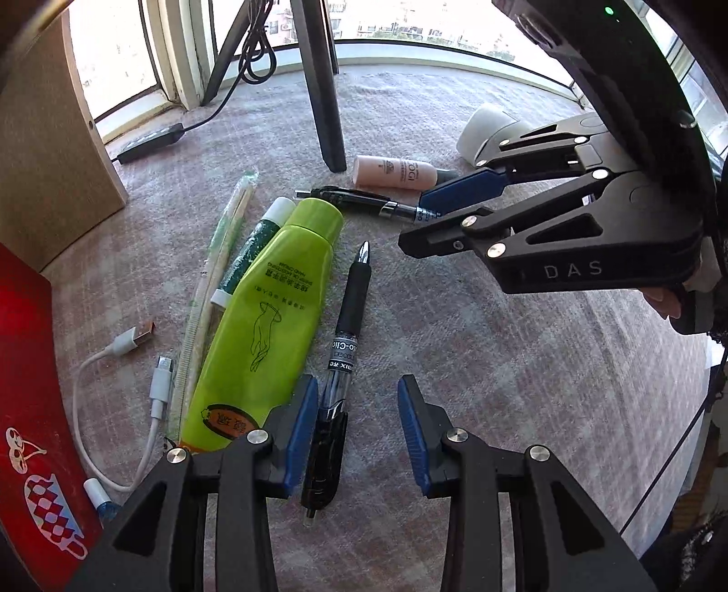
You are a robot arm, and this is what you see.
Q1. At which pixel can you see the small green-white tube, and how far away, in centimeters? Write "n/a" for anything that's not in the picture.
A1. [255, 245], 13cm

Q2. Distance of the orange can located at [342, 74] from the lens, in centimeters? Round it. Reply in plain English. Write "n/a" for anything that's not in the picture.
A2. n/a

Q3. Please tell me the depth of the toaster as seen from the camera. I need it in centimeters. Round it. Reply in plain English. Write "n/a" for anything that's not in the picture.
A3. n/a

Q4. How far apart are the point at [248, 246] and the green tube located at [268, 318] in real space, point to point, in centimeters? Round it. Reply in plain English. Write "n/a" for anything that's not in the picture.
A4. Roughly 4cm.

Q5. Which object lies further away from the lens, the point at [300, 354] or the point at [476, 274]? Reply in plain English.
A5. The point at [476, 274], I'd say.

